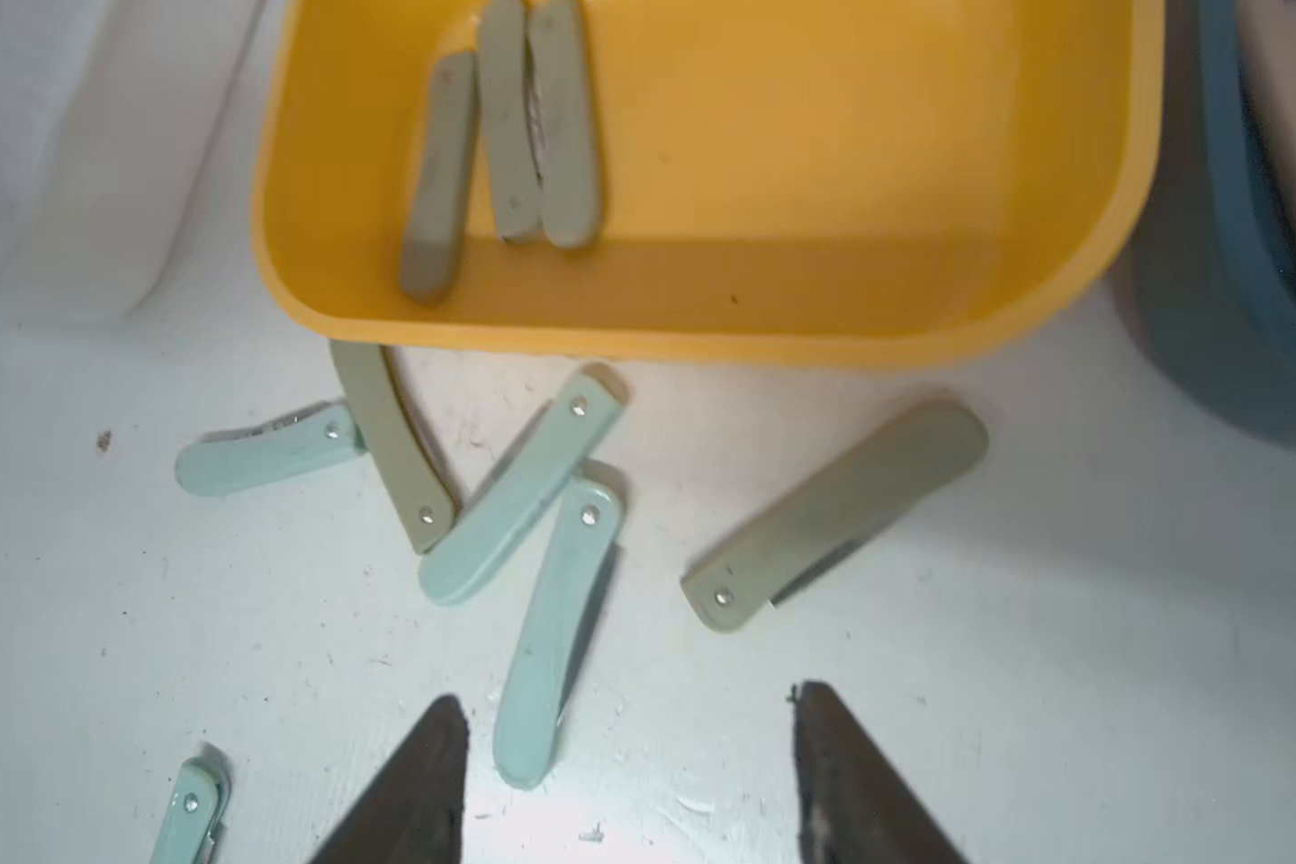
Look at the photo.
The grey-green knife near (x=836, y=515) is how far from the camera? 7.2 inches
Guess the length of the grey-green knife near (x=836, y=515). 3.9 inches
